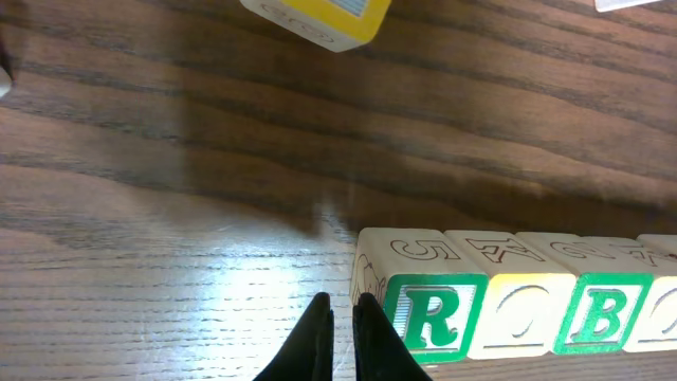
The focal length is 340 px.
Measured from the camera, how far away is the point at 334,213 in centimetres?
11.2

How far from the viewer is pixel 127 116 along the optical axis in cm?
9.2

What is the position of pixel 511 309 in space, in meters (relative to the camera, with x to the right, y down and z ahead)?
(0.049, 0.034, 0.098)

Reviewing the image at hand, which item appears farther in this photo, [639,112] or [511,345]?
[639,112]

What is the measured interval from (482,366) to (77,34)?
182mm

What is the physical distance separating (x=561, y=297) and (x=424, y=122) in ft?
0.22

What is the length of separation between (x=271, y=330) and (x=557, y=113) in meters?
0.12

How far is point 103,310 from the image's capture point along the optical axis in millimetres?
106

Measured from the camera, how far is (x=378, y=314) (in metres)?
0.08

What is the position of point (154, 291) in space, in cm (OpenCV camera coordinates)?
(-5.9, 3.2, 10.8)

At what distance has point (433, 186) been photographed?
0.12m

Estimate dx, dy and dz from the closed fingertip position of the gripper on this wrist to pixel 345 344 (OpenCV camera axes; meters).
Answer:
(0.003, 0.024, 0.034)

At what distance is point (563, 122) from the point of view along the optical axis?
0.391 ft

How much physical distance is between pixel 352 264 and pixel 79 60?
97mm

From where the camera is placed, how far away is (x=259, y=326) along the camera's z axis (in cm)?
11.9

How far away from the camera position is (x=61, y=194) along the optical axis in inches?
3.70

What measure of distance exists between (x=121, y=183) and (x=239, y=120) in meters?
0.04

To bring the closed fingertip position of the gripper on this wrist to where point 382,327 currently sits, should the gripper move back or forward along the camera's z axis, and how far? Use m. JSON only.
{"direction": "back", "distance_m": 0.021}

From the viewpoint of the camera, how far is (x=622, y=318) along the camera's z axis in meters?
0.11

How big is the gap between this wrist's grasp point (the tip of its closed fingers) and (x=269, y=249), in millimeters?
31

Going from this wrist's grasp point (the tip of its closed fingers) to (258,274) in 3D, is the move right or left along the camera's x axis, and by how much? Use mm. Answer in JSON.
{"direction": "left", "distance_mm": 26}

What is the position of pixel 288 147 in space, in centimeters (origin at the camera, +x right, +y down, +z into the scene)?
(-1.6, -1.3, 10.3)

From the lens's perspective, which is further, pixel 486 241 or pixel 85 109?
pixel 486 241

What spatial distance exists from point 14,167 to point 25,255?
0.085 feet
